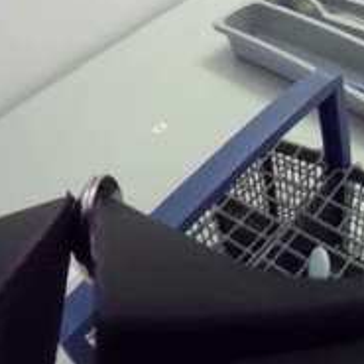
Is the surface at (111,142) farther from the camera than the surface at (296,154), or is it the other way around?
The surface at (111,142)
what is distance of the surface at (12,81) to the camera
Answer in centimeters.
Around 70.5 cm
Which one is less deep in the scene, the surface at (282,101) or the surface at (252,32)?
The surface at (282,101)
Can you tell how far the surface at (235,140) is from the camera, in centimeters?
Around 21.5 cm
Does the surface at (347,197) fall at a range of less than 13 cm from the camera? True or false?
False
